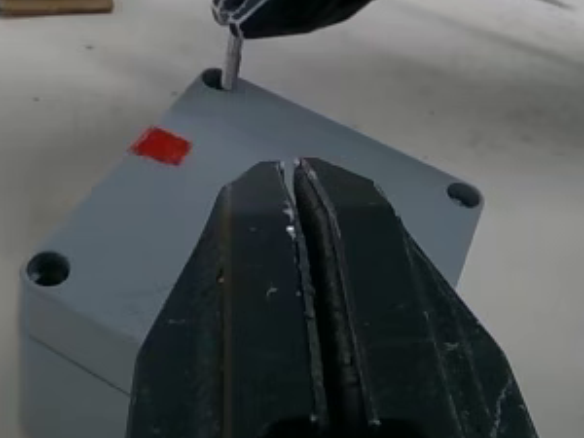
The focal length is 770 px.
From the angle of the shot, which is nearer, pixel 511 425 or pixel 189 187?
pixel 511 425

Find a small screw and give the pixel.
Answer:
[230,47]

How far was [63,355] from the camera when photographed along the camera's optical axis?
0.463ft

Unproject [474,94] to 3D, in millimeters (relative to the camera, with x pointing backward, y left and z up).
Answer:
(-300, -70, 49)

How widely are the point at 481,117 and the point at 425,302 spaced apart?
0.767 feet

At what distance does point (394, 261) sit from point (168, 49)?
21.4cm

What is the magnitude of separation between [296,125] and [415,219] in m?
0.033

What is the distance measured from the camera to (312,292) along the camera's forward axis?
0.233 ft

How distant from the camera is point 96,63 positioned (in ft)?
0.836

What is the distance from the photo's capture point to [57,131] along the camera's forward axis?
23.0 centimetres

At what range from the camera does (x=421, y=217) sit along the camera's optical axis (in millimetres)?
158

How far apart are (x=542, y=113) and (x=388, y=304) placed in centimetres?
25.6

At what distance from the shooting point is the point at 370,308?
0.068m

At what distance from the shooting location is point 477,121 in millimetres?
289

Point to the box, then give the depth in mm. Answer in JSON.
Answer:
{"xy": [71, 339], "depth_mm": 137}

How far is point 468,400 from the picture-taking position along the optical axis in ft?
0.211

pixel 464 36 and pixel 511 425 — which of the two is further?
pixel 464 36

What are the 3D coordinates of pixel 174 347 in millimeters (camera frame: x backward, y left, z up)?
(-68, 10, -11)

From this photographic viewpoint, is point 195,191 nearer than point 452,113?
Yes
